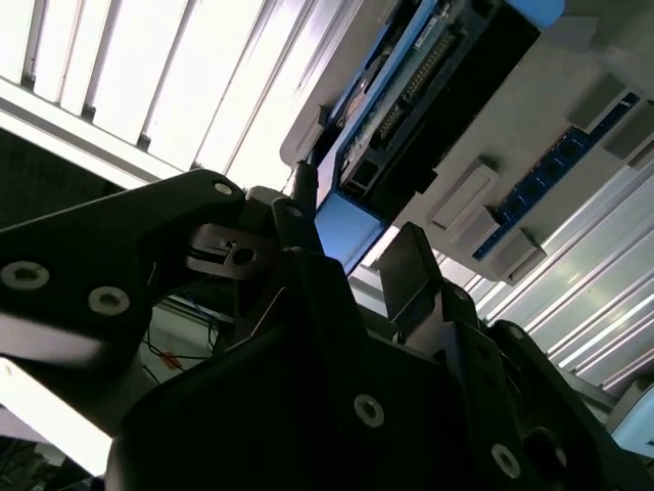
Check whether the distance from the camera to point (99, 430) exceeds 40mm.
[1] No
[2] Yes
[2] Yes
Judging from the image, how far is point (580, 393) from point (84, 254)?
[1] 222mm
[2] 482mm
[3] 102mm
[2] 482mm
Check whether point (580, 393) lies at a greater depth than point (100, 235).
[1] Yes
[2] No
[1] Yes
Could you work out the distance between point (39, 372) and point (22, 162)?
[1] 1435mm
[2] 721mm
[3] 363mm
[1] 1435mm
